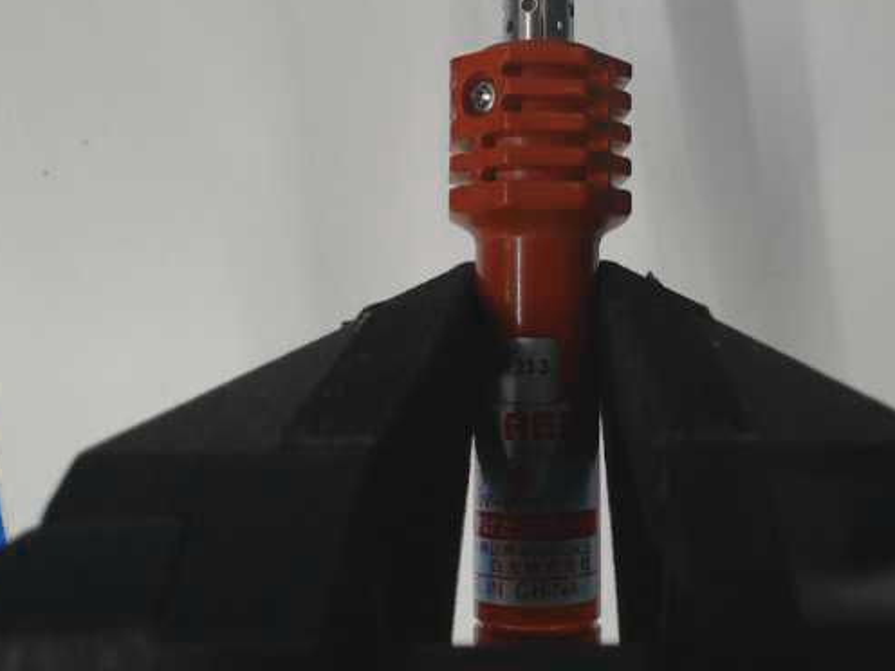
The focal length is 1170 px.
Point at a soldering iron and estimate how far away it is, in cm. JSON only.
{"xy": [536, 403], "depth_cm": 14.3}
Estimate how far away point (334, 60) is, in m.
0.204
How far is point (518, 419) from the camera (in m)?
0.144
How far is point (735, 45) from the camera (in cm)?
20.8
